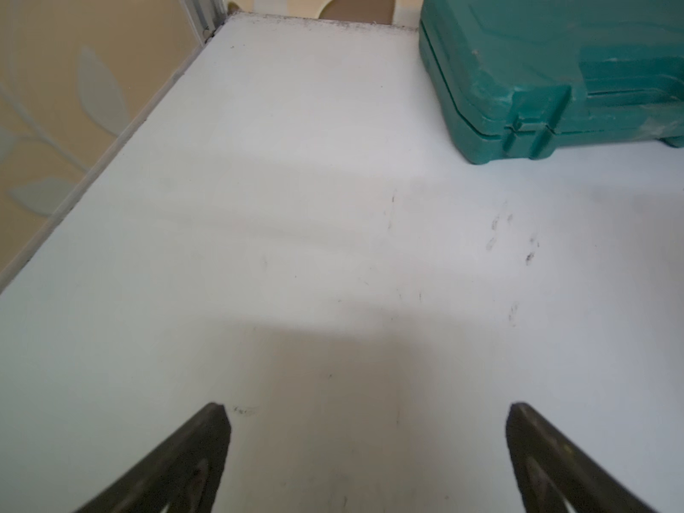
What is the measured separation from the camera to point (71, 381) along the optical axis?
6.48 inches

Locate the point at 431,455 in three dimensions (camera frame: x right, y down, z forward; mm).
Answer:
(42, 87, 130)

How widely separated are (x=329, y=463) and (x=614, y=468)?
0.130 meters

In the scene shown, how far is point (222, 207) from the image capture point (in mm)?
215

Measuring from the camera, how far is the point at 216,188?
225 millimetres

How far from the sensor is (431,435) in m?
0.134

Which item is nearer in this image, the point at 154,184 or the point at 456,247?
the point at 456,247

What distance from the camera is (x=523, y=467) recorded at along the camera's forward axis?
81 mm

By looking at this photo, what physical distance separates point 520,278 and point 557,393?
6.0 cm

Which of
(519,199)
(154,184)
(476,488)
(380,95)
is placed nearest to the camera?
(476,488)

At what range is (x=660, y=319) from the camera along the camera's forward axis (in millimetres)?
146

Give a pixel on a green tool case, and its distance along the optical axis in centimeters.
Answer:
[581,79], 16.3 centimeters

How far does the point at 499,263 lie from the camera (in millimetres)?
172

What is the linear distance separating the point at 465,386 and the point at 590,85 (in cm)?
21.7

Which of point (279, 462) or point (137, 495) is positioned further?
point (279, 462)

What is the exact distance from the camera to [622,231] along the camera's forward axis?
17.4cm

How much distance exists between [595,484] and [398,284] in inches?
4.74

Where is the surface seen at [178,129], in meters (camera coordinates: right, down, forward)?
(-0.143, -0.106, 0.269)
